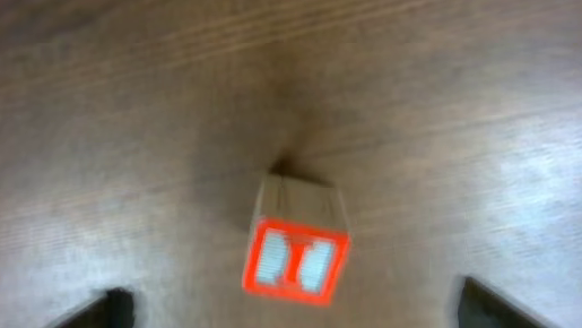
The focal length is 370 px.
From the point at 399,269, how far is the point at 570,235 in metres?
0.069

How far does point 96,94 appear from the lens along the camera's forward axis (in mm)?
125

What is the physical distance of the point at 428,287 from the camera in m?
0.161

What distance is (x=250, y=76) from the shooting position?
123 mm

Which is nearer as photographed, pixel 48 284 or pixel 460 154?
pixel 460 154

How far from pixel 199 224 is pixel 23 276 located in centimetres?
8.8

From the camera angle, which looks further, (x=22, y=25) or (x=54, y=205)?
(x=54, y=205)

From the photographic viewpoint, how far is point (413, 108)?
12.7 cm

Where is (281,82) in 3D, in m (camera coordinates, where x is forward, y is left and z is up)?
(0.123, 0.003, 0.027)

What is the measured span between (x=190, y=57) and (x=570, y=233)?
16.1 centimetres

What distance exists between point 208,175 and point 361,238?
6.6cm

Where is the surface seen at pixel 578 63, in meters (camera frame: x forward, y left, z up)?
(0.120, -0.093, 0.032)

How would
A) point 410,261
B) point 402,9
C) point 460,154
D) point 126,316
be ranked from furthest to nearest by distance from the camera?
point 410,261, point 460,154, point 402,9, point 126,316

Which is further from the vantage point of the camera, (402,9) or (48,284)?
(48,284)

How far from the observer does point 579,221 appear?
0.478 feet

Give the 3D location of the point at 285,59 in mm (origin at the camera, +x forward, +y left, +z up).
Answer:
(120, 2, 34)

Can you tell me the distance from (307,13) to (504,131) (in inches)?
3.14

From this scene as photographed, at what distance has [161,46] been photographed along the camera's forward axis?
11.9cm

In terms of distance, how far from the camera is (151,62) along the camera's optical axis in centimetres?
12.1

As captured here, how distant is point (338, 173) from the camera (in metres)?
0.137

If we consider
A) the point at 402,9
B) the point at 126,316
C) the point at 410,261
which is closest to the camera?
the point at 126,316

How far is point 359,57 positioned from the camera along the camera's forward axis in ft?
0.393

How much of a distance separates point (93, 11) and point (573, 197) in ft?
0.599
